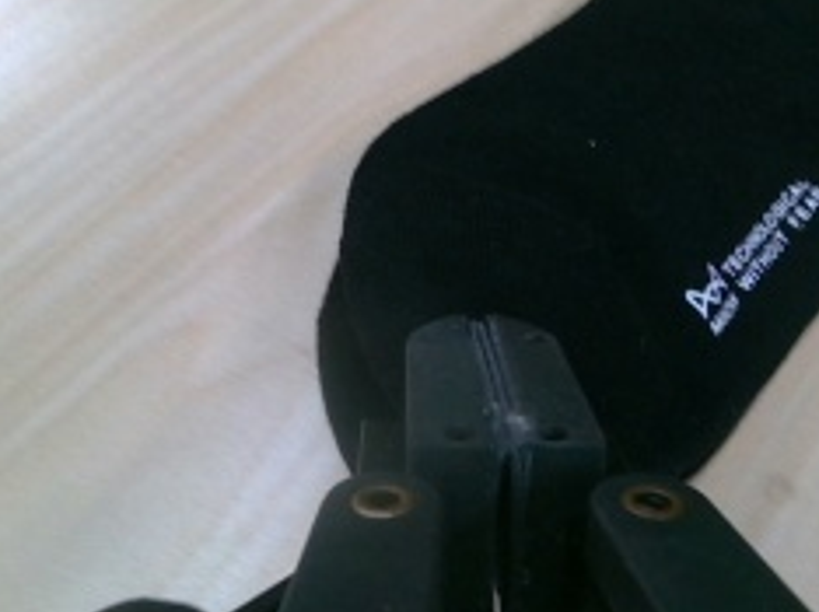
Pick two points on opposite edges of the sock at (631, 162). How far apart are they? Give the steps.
True size ≈ 9.3 cm
Edge pixels: (540, 40), (780, 359)
Apparent size = √((780 - 540)² + (359 - 40)²) = 399 px
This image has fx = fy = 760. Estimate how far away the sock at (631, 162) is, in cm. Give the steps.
Distance = focal length × true size / apparent size = 760 × 9.3 / 399 = 17.7 cm
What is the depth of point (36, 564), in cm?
13.0
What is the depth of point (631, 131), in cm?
17.1
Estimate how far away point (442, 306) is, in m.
0.139
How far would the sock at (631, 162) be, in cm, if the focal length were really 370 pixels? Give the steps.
Distance = focal length × true size / apparent size = 370 × 9.3 / 399 = 8.6 cm
